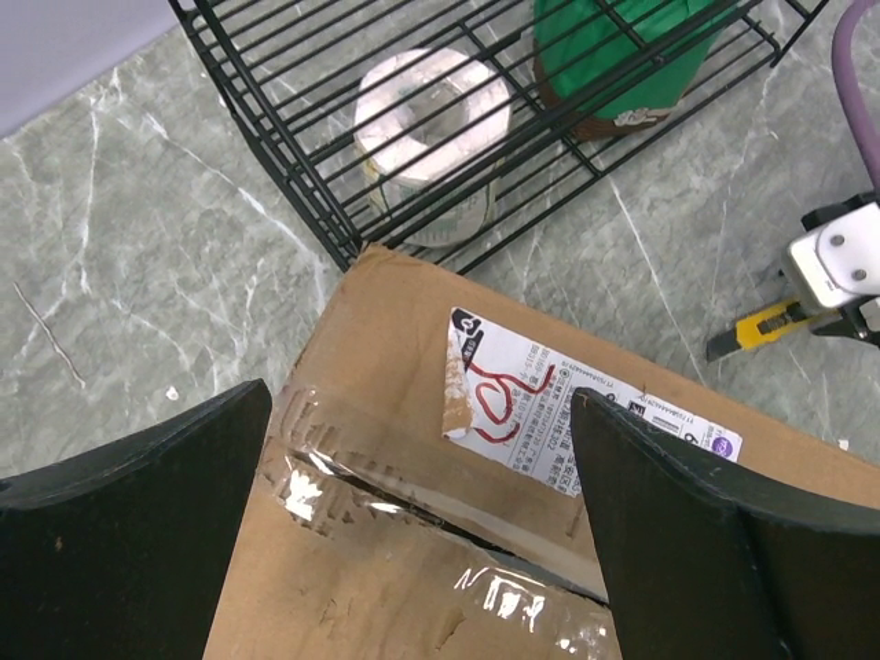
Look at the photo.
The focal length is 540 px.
1. Cropping steadily from the right border, which object starts losing pixels first: the white roll at x=387, y=134 or the white label at x=524, y=384?
(A) the white label
(B) the white roll
A
2. In a depth image where larger numbers mean farther from the camera, which would have the larger value, the white roll at x=387, y=134 or the white label at x=524, y=384?
(A) the white roll
(B) the white label
A
3. To nest the white label at x=524, y=384 onto the white roll at x=387, y=134, which horizontal direction must the white label at x=524, y=384 move as the camera sees it: left or right?
(A) right
(B) left
B
4. If this photo were flipped upside down, would the white label at x=524, y=384 appear below the green packet at x=657, y=92?
(A) no
(B) yes
A
5. Leaving out the nearer of the white label at x=524, y=384 and the green packet at x=657, y=92 to the camera, is the green packet at x=657, y=92 the one left?
(A) no
(B) yes
B
6. To push the green packet at x=657, y=92 toward the gripper, which side of it should your hand go on, left or right, as seen from the camera?
(A) right
(B) left
A
